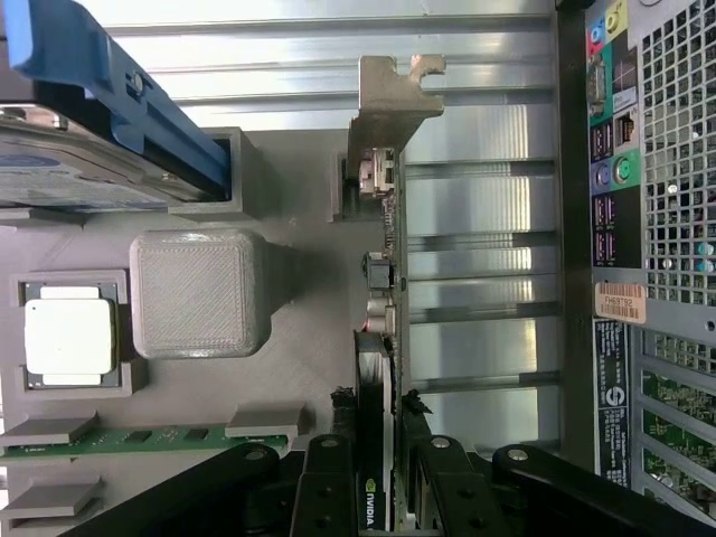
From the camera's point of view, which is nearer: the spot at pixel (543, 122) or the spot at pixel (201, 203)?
the spot at pixel (201, 203)
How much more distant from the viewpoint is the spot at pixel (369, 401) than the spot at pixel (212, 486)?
52 mm
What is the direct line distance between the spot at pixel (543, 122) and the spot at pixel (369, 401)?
189 mm
